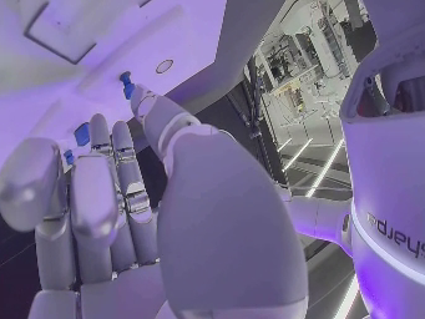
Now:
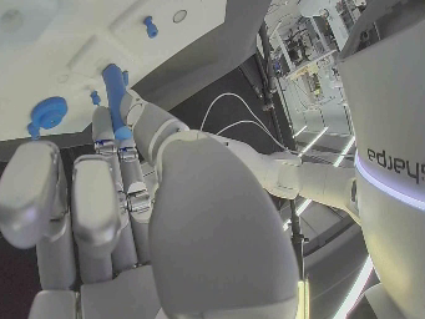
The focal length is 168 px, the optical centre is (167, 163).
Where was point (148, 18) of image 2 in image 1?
[125, 73]
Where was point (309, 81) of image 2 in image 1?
[292, 96]
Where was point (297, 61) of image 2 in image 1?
[279, 77]
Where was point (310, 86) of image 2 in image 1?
[293, 101]
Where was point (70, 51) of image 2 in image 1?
[32, 120]
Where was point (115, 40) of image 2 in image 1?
[86, 100]
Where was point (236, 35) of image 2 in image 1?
[224, 70]
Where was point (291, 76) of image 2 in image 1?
[274, 93]
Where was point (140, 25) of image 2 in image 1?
[115, 82]
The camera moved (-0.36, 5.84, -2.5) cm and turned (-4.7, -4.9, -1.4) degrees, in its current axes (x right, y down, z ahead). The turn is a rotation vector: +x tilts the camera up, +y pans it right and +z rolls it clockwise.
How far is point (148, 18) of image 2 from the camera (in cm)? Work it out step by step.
In image 1: (125, 73)
Lens distortion: too large to triangulate
Depth: about 17.4 cm
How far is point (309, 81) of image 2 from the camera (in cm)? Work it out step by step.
In image 1: (292, 96)
Lens distortion: too large to triangulate
Depth: about 220.3 cm
